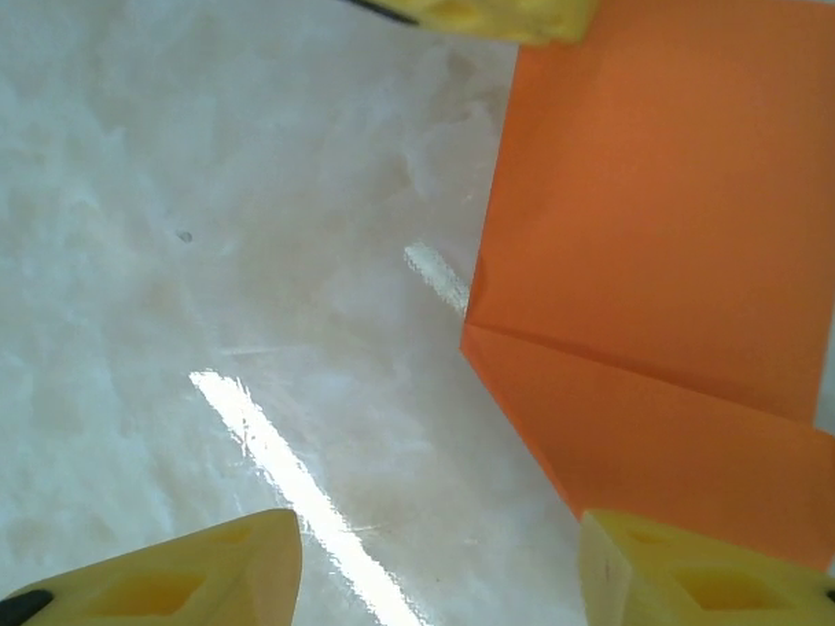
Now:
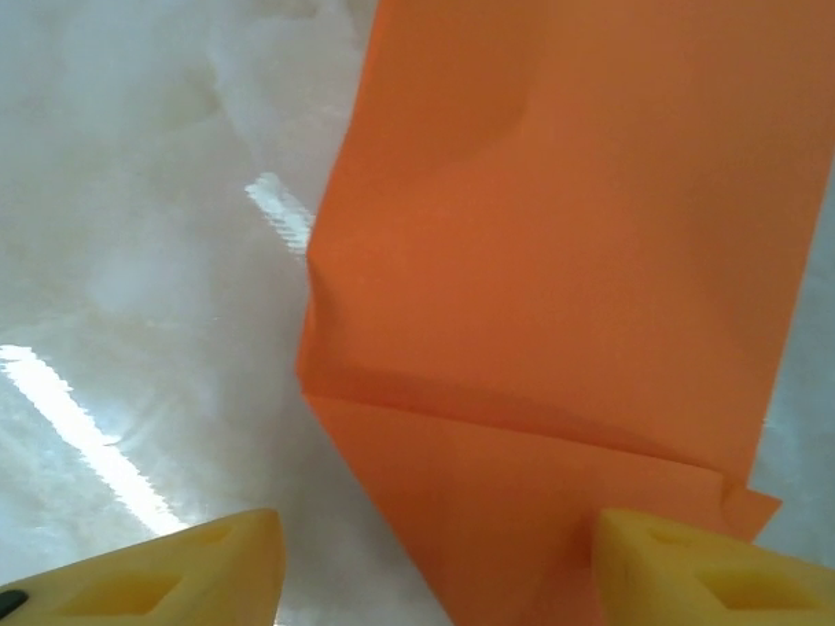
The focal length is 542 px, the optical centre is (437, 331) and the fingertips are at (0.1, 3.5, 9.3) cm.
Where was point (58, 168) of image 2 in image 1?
[314, 229]
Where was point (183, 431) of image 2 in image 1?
[388, 393]
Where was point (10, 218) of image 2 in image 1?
[287, 262]
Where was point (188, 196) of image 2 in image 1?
[391, 241]
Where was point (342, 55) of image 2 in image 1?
[485, 141]
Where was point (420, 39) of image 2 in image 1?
[537, 123]
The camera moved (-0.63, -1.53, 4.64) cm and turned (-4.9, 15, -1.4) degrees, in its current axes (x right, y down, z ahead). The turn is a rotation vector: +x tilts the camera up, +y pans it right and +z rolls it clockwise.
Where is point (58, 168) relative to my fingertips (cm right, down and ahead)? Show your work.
Same point in image 1: (314, 229)
Lens distortion: small
With the camera's turn undone = (314, 229) rotated by (4.9, -15, 1.4) degrees = (150, 161)
Shift in x = 150 - 58 = 92 px
Pixels from centre = 150 - 437 = -287 px
Depth = (focal length * move right - pixels from centre * move ahead) / shift = (542 * (-0.63) - (-287) * 4.64) / 92 = (-341.46 - (-1331.68)) / 92 = 990.22 / 92 = 10.8 cm
Right of the camera ≈ -7.7 cm
Down from the camera ≈ -3.3 cm
From the fingertips = (right, down, depth) - fingertips = (-7.7, -3.3, 10.8) - (0.1, 3.5, 9.3) = (-7.8, -6.8, 1.5) cm
Between the fingers? no
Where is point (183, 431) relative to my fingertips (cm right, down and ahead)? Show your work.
Same point in image 1: (388, 393)
Lens distortion: small
With the camera's turn undone = (388, 393) rotated by (4.9, -15, 1.4) degrees = (238, 345)
Shift in y = 345 - 431 = -86 px
Pixels from centre = 345 - 331 = 14 px
Depth = (focal length * move down - pixels from centre * move ahead) / shift = (542 * (-1.53) - 14 * 4.64) / (-86) = (-829.26 - 64.96) / (-86) = -894.22 / (-86) = 10.4 cm
Right of the camera = (x - centre x) * depth / focal length = (183 - 437) * 10.4 / 542 = -4.9 cm
Down from the camera = (y - centre y) * depth / focal length = (431 - 331) * 10.4 / 542 = 1.9 cm
From the fingertips = (right, down, depth) - fingertips = (-4.9, 1.9, 10.4) - (0.1, 3.5, 9.3) = (-5.0, -1.6, 1.1) cm
Between the fingers? no
